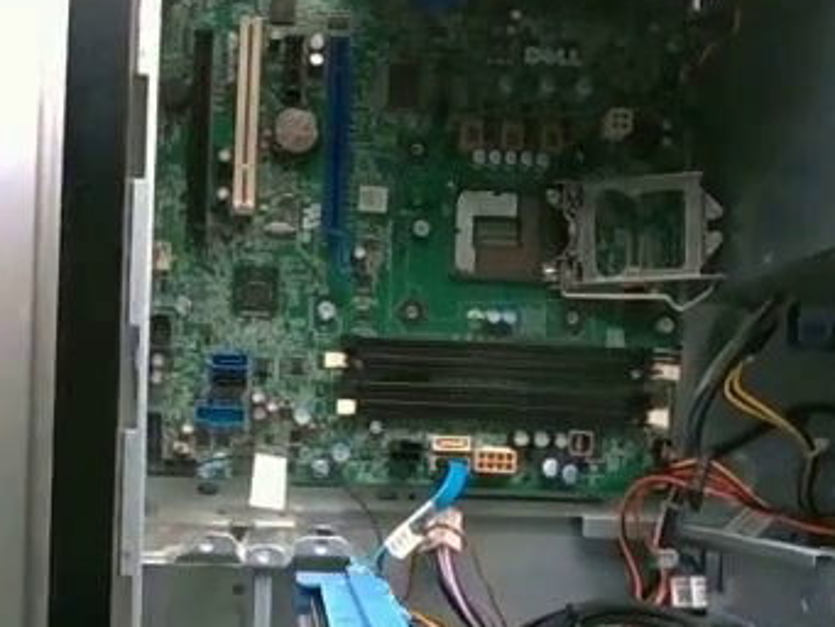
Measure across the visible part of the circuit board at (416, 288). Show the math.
Actual span ~ 22.2 cm
Endpoints: (408, 489), (429, 7)
Span in pixels = sqrt((429 - 408)**2 + (489 - 7)**2) = 482 px
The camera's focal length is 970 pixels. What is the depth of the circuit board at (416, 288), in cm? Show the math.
Distance = focal length * actual span / span in pixels = 970 * 22.2 / 482 = 44.7 cm
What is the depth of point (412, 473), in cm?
44.4
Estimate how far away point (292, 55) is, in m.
0.438
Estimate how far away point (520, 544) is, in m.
0.461
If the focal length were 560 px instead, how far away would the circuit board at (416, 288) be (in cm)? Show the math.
Distance = focal length * actual span / span in pixels = 560 * 22.2 / 482 = 25.8 cm
